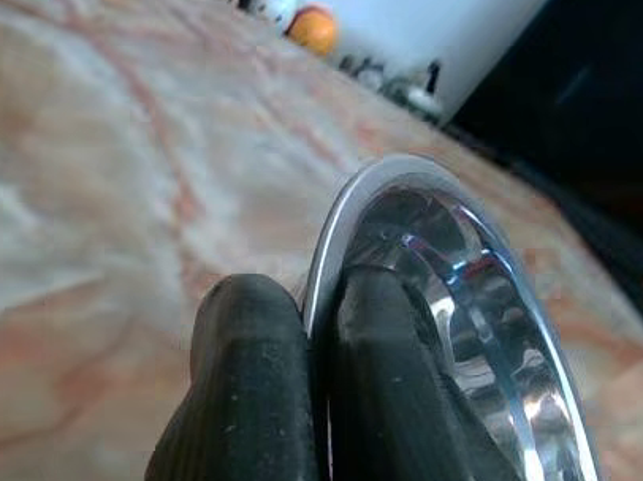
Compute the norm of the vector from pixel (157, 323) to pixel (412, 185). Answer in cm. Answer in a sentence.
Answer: The actual distance between pixel (157, 323) and pixel (412, 185) is close to 15.3 centimetres.
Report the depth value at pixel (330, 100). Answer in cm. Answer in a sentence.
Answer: Pixel (330, 100) has a depth from the camera of 70.2 centimetres.
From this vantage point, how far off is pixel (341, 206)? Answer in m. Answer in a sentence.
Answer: In this image, the depth of pixel (341, 206) is roughly 0.113 metres.
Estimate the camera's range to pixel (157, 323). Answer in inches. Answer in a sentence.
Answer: The camera is separated from pixel (157, 323) by 10.5 inches.
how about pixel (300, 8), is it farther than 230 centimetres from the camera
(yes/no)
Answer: No
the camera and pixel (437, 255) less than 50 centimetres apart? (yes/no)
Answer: Yes
